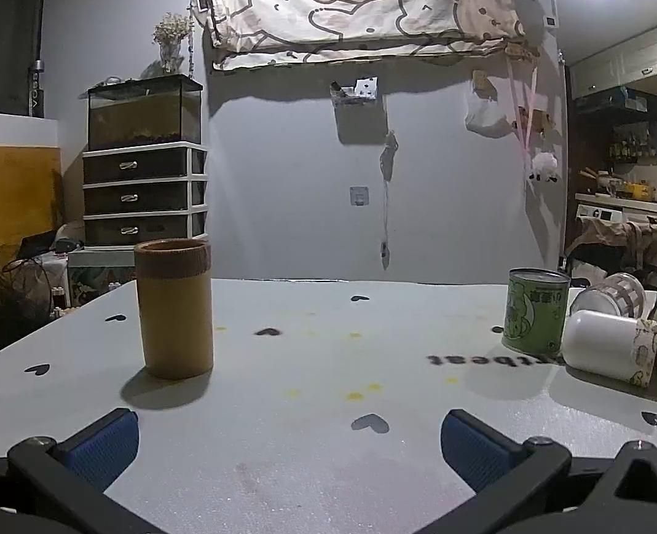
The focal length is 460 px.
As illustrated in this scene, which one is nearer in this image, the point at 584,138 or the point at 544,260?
the point at 544,260

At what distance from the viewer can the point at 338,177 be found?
1355mm

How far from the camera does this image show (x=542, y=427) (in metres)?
0.31

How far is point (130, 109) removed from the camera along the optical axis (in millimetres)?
1169

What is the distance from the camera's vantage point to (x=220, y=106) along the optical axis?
4.357 ft

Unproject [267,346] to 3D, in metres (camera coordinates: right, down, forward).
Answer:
(-0.066, 0.086, 0.488)

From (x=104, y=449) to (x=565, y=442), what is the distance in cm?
31.3

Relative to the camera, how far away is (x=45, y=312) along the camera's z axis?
3.266ft

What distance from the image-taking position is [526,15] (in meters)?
1.19

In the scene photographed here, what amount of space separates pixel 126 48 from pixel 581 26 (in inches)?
98.68

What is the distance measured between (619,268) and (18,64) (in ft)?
6.95

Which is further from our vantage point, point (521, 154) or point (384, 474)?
point (521, 154)

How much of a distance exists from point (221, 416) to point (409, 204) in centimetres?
111.6

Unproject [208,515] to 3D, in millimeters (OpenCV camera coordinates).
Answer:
(-65, 137, 220)

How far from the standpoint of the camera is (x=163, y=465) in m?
0.26

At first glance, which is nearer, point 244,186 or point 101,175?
point 101,175

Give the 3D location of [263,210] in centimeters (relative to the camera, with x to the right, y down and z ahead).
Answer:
(-19.7, -17.4, 138.5)

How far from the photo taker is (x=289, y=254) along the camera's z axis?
1404 millimetres

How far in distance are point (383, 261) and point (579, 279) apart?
0.65 meters

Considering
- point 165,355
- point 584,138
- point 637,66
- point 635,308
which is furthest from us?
point 584,138

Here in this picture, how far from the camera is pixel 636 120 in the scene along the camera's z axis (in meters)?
2.69

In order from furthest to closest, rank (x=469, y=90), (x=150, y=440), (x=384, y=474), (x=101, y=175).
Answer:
(x=469, y=90), (x=101, y=175), (x=150, y=440), (x=384, y=474)

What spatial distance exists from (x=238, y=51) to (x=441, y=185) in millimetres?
728
